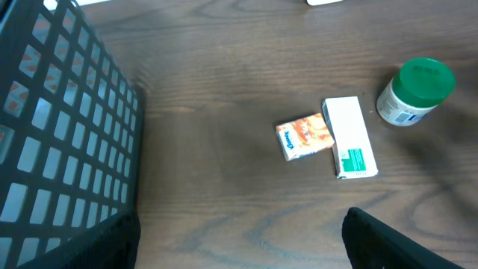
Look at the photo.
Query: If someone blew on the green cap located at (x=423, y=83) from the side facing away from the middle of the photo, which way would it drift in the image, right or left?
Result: Left
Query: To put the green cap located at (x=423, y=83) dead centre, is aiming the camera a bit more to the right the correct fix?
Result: Yes
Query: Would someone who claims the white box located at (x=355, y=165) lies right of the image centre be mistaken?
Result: No
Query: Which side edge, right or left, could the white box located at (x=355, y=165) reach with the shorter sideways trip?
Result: Right
